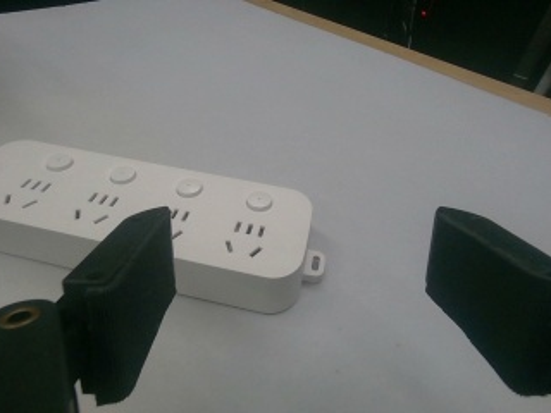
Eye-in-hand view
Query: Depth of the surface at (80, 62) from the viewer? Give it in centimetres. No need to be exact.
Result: 40cm.
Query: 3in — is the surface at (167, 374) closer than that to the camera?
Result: no
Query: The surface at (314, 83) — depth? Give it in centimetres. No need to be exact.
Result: Approximately 42cm.
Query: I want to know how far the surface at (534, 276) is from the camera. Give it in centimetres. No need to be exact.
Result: The depth is 7cm.
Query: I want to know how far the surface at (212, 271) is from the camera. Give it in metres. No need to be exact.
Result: It's about 0.18m away.
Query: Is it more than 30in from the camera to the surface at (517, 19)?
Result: yes
